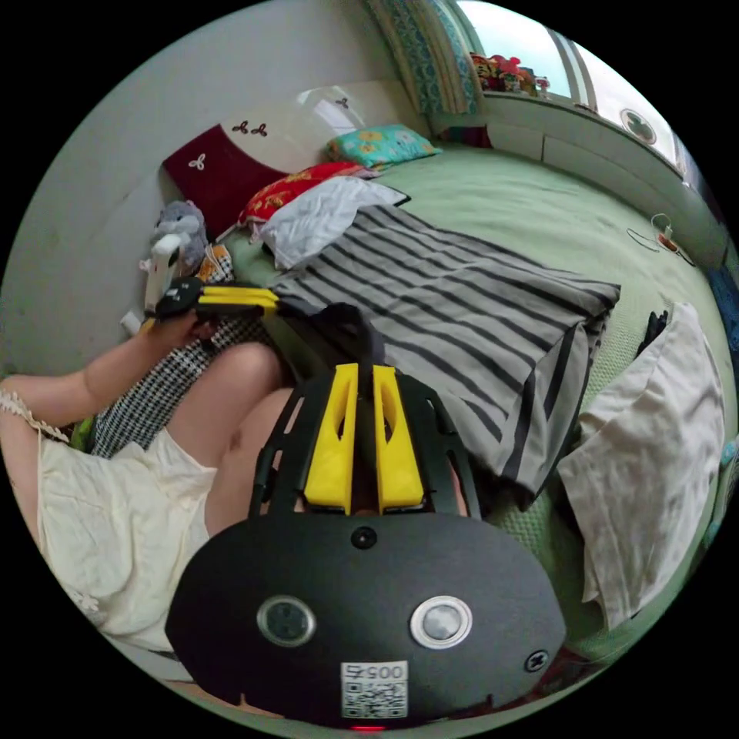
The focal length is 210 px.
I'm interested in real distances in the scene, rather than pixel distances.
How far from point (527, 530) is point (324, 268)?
57.2 cm

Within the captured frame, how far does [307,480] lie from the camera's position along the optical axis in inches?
2.49

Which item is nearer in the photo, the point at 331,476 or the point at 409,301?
the point at 331,476

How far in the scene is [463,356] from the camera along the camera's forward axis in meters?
0.27

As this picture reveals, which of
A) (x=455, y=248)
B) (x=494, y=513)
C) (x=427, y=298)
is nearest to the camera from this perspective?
(x=494, y=513)

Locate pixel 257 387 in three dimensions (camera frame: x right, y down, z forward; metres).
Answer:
(-0.184, 0.021, 0.315)

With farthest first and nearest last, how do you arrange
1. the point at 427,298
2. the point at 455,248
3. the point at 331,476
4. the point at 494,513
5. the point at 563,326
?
the point at 455,248 > the point at 427,298 > the point at 563,326 > the point at 494,513 > the point at 331,476

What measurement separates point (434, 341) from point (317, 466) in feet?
0.85

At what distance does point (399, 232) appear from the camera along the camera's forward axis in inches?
16.92

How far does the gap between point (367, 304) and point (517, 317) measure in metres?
0.24

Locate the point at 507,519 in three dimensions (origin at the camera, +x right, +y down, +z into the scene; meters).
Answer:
(0.147, 0.157, 0.173)

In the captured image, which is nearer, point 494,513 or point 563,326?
point 494,513

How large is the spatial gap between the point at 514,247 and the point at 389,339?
0.34 m

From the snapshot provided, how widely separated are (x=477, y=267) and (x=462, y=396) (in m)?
0.24

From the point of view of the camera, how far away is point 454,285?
1.045 ft

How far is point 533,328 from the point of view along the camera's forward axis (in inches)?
9.38

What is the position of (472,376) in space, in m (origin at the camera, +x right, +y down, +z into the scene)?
(0.127, 0.003, 0.256)

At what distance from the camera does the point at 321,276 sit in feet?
1.44

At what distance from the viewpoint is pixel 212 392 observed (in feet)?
0.99

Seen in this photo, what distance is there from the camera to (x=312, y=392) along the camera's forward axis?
9.6 centimetres

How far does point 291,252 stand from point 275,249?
84 millimetres

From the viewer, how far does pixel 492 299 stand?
284 mm

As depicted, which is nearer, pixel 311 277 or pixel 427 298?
pixel 427 298
